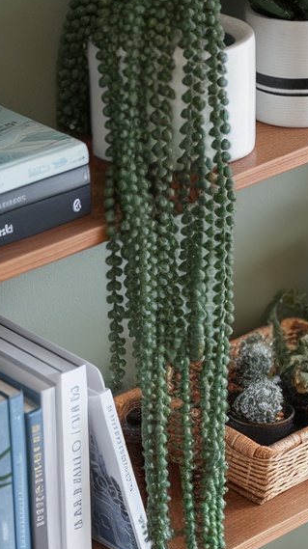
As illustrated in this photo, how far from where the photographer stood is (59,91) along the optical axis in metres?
1.31

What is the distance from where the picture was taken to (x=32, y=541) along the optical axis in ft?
4.12

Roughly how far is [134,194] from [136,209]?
0.5 inches

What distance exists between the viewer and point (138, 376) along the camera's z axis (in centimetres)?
124

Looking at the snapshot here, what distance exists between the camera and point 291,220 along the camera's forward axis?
162cm

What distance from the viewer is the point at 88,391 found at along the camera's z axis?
1.25m

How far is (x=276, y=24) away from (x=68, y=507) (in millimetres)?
517

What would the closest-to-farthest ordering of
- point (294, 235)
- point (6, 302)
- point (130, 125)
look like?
point (130, 125), point (6, 302), point (294, 235)

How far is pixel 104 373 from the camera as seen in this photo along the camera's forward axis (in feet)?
4.95

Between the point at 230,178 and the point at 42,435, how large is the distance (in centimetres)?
29

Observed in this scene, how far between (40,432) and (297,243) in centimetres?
55

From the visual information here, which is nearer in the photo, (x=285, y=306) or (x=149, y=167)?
(x=149, y=167)

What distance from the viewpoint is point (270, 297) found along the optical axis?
1.64m

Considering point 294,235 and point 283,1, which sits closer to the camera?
point 283,1

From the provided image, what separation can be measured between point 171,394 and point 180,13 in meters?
0.37

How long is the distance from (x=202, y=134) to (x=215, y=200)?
0.21 feet

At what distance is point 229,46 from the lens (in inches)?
47.9

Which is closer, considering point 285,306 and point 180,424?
point 180,424

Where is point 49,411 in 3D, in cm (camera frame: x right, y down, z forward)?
(-10, 13, 122)

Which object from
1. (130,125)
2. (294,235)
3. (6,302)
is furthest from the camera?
(294,235)

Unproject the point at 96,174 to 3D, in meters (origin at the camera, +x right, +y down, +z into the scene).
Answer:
(-0.05, -0.09, 1.25)

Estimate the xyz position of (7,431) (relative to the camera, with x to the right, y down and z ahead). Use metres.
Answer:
(-0.13, 0.14, 1.18)

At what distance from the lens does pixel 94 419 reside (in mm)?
1260
